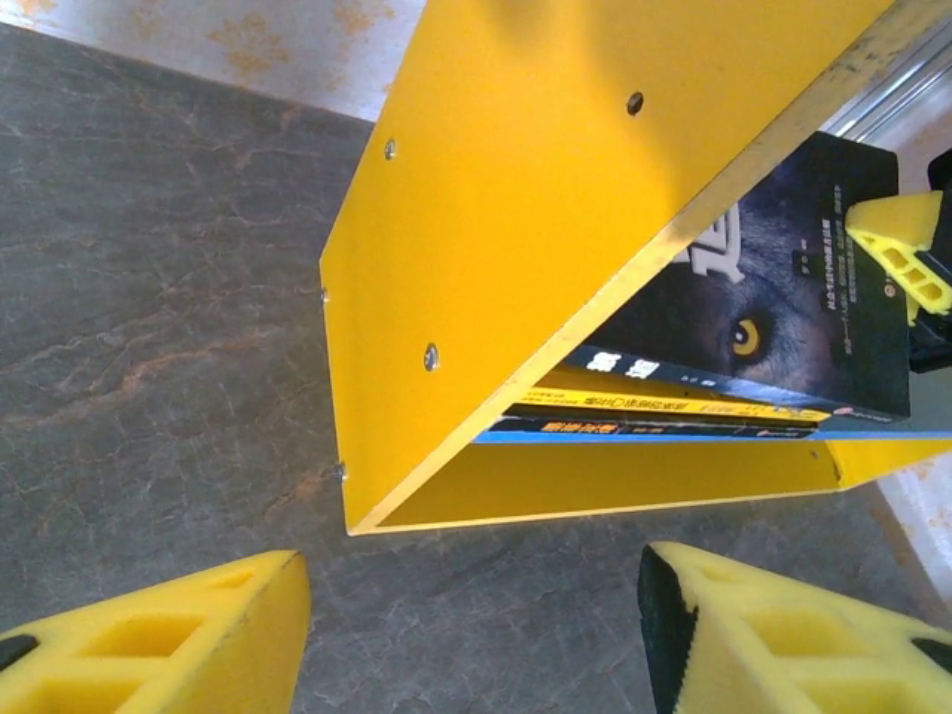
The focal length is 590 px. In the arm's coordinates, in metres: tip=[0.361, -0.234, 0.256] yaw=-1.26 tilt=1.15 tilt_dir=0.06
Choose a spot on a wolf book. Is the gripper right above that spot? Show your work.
Wolf book: at (775, 311)
Going straight down, the gripper lands at: (224, 709)
Error right in the image ≈ 0.163 m
Error up in the image ≈ 0.142 m
Image right, in the arm's axes = (cos(yaw), sin(yaw)) = (cos(-1.26), sin(-1.26)) = (0.306, -0.952)
Image up, in the arm's axes = (-sin(yaw), cos(yaw)) = (0.952, 0.306)
Move = error right × image right + error up × image up = 0.163 × (0.306, -0.952) + 0.142 × (0.952, 0.306) = (0.185, -0.112) m
New position = tip + move = (0.361, -0.234) + (0.185, -0.112) = (0.546, -0.346) m
Length of the move = √(0.185² + (-0.112)²) = 0.216 m
Lined up (within 0.02 m)? 0.216 ≥ 0.02, so no
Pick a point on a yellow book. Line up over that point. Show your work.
Yellow book: at (563, 387)
Going straight down, the gripper lands at: (224, 709)
Error right in the image ≈ 0.074 m
Error up in the image ≈ 0.098 m
Image right, in the arm's axes = (cos(yaw), sin(yaw)) = (cos(-1.26), sin(-1.26)) = (0.306, -0.952)
Image up, in the arm's axes = (-sin(yaw), cos(yaw)) = (0.952, 0.306)
Move = error right × image right + error up × image up = 0.074 × (0.306, -0.952) + 0.098 × (0.952, 0.306) = (0.116, -0.040) m
New position = tip + move = (0.361, -0.234) + (0.116, -0.040) = (0.477, -0.274) m
Length of the move = √(0.116² + (-0.040)²) = 0.123 m
Already lined up (within 0.02 m)? 0.123 ≥ 0.02, so no
